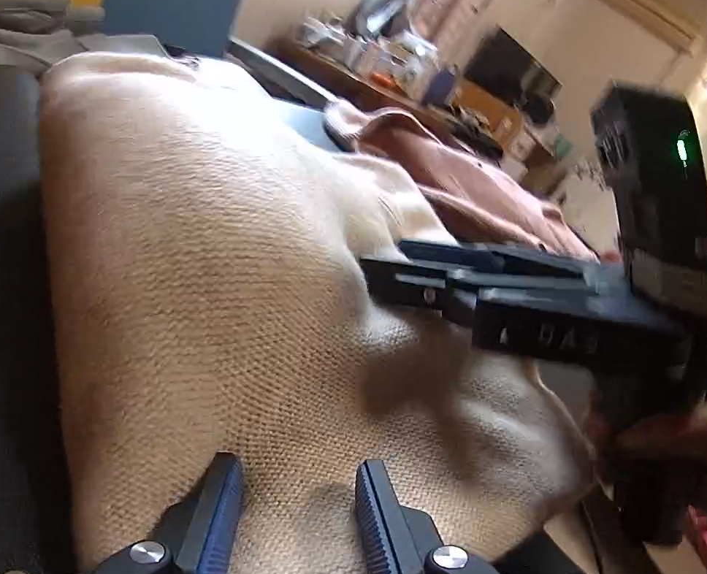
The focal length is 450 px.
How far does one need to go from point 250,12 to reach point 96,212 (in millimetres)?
1485

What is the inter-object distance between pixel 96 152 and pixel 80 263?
0.044 metres

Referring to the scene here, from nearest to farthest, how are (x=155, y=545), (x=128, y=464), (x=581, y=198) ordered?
(x=155, y=545) → (x=128, y=464) → (x=581, y=198)

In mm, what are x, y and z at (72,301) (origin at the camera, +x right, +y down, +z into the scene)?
(-78, 2, 108)

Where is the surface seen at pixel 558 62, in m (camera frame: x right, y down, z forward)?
(1.494, -1.640, 2.708)

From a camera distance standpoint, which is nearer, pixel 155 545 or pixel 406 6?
pixel 155 545

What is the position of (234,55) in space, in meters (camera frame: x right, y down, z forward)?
(-0.289, -0.622, 1.048)

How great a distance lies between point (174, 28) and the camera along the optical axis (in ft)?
2.882

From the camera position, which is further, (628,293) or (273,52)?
(273,52)

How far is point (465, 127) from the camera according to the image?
1.930 metres

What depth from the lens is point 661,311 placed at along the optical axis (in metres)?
0.132

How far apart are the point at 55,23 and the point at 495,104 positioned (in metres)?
2.137

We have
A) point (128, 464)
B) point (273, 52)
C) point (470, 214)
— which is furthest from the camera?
point (273, 52)

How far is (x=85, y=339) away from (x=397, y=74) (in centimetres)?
167.6

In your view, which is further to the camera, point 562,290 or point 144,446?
point 562,290

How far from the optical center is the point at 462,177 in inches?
21.25

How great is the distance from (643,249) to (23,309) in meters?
0.240

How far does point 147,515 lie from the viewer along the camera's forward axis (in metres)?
0.083

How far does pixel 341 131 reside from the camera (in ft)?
1.864

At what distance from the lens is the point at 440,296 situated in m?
0.162

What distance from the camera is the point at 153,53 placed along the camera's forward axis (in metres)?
0.721

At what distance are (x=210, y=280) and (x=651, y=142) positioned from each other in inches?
6.00

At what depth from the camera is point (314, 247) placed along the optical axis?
142 mm
